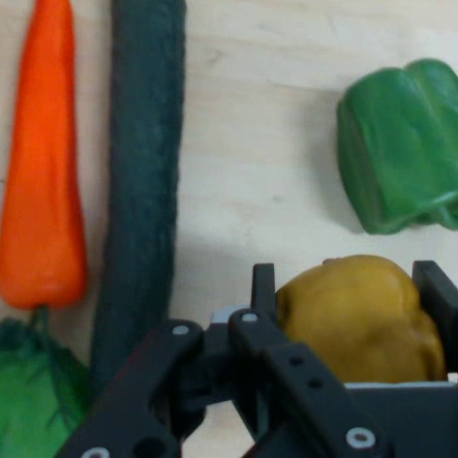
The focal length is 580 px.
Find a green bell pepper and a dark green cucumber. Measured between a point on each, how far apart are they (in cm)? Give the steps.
Green bell pepper: pixel (416, 143), depth: about 27.7 cm
Dark green cucumber: pixel (142, 177), depth: about 27.7 cm
Difference across the image: about 13.0 cm
Depth difference = 27.7 - 27.7 = 0.0 cm
Total distance = sqrt(difference across the image^2 + depth difference^2) = sqrt(13.0^2 + 0.0^2) = 13.0 cm
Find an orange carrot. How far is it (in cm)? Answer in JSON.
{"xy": [38, 159], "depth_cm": 28.1}
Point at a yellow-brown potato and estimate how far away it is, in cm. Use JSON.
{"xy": [356, 315], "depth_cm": 16.6}
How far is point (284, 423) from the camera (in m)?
0.11
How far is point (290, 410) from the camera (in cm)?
10.7
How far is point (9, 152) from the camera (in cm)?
30.8
